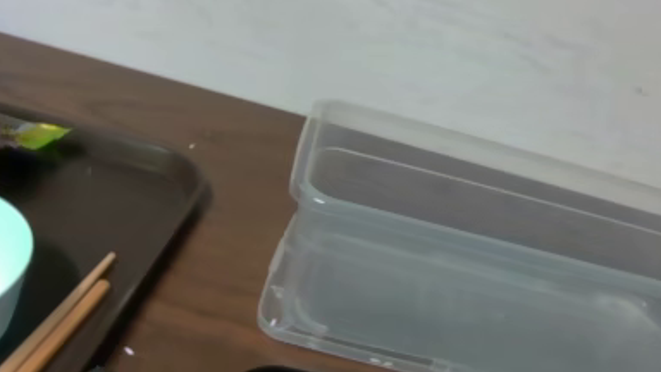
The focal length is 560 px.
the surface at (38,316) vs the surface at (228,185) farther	the surface at (228,185)
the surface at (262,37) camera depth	57.6 cm
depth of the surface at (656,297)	28.1 cm
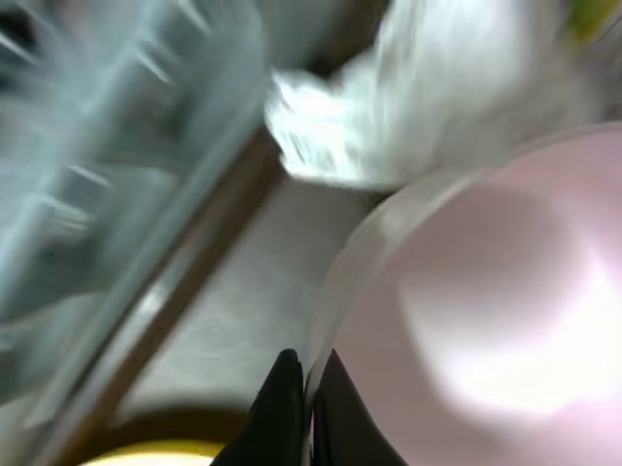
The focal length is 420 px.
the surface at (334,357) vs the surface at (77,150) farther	the surface at (77,150)
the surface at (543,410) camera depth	14.2 cm
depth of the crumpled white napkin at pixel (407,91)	12.9 cm
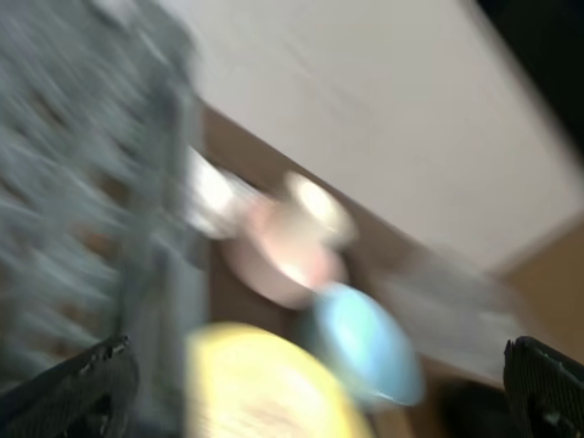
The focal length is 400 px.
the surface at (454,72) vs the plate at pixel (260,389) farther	the surface at (454,72)
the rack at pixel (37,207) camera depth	26.4 cm
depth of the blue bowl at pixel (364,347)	41.4 cm
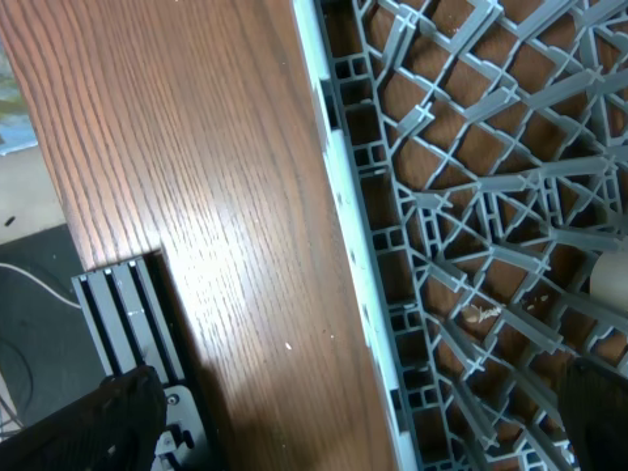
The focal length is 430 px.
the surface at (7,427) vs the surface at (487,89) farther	the surface at (7,427)
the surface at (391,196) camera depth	33.2 cm
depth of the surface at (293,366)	36.3 cm
